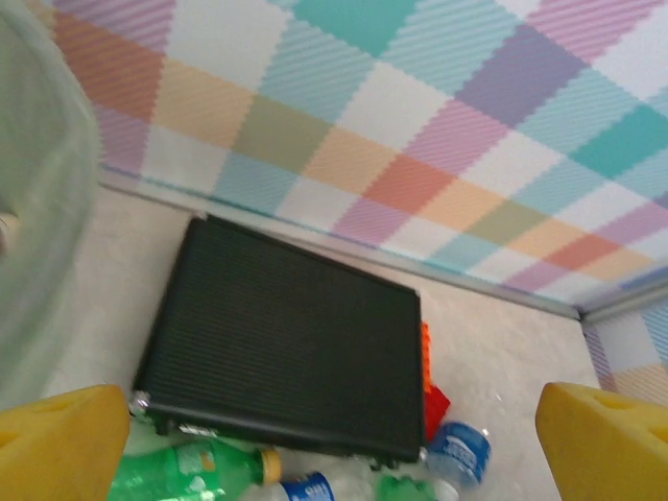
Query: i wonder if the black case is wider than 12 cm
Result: yes
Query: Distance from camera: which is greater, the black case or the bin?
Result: the black case
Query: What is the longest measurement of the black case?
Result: approx. 29.7 cm
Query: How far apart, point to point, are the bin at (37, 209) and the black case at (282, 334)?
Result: approx. 28.5 cm
